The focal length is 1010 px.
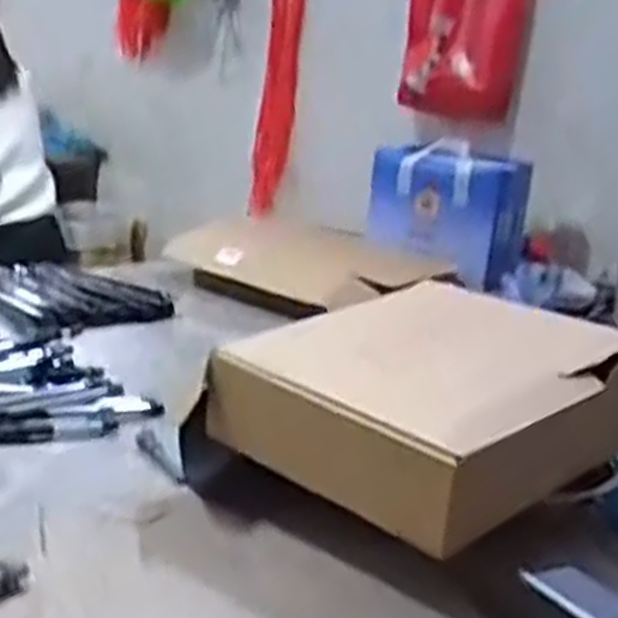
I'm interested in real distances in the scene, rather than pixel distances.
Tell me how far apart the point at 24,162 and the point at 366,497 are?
151.1 cm

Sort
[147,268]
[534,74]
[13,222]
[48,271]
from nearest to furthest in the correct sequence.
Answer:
[48,271], [147,268], [13,222], [534,74]

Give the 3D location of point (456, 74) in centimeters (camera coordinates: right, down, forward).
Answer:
(24.7, -39.4, 171.2)

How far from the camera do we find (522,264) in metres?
1.469

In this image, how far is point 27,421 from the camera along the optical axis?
38.28 inches

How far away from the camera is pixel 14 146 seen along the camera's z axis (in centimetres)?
203.9

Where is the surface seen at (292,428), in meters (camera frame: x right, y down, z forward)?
(-0.013, 0.094, 0.798)

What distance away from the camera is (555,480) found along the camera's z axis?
0.902 meters

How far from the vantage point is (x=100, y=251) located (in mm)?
2341

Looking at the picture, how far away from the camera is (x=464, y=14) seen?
5.479 ft

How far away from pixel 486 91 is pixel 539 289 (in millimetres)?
478

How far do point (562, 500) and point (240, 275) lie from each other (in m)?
0.697

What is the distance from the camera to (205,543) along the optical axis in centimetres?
82.8

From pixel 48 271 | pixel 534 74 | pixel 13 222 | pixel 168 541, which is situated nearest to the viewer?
pixel 168 541

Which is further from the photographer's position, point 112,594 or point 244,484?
point 244,484

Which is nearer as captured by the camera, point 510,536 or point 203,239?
point 510,536

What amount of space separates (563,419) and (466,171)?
2.259 feet

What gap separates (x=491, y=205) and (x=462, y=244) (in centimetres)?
8.5

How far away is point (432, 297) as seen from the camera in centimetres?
102.3

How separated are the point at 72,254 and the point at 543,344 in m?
1.589

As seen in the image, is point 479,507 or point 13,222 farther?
point 13,222

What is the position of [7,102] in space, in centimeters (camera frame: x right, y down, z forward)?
(-61.7, -42.4, 204.3)

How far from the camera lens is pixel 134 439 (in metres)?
0.993
